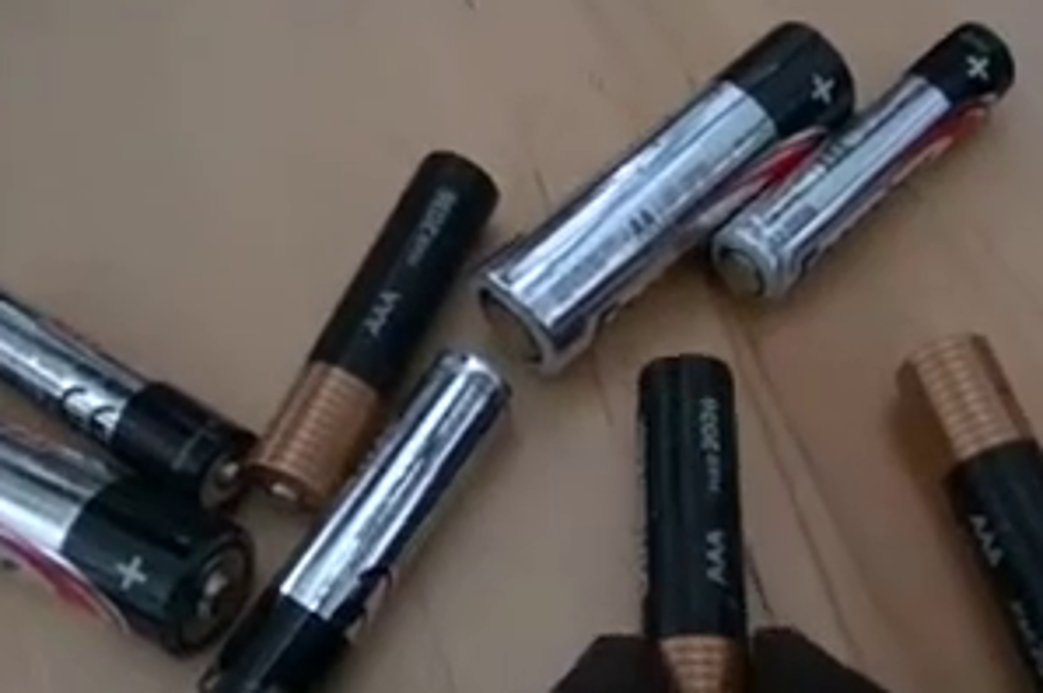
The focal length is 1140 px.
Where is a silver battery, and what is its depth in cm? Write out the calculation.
Pixel: (572, 271)
Opposite edges: (501, 337), (831, 49)
Size in pixels = √((831 − 501)² + (337 − 49)²) = 438 px
Physical size ≈ 4.9 cm
Depth = focal length × physical size ÷ size in pixels = 1140 × 4.9 ÷ 438 = 12.8 cm
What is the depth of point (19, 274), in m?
0.134
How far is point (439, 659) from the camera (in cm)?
11.3
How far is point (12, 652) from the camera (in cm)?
11.5
